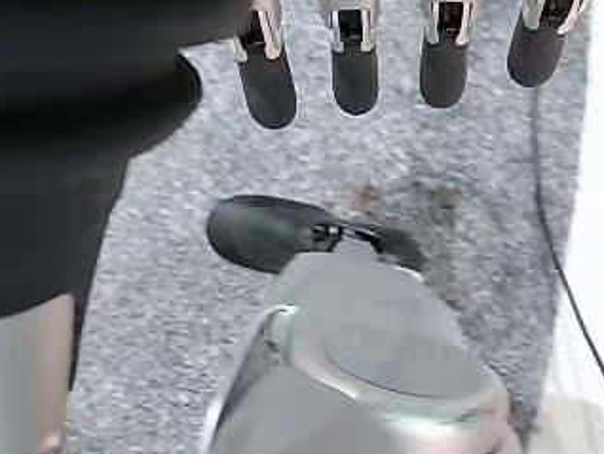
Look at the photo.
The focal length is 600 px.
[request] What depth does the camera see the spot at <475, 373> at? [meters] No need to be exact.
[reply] 0.21 m from the camera.
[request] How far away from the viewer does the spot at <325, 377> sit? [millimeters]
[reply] Close to 187 mm.
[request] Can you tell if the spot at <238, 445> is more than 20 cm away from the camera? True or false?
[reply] False
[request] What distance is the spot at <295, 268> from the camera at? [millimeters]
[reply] Approximately 300 mm.
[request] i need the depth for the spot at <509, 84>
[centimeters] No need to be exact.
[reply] 57 cm.
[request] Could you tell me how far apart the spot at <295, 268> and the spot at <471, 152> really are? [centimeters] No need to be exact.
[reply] Approximately 34 cm.
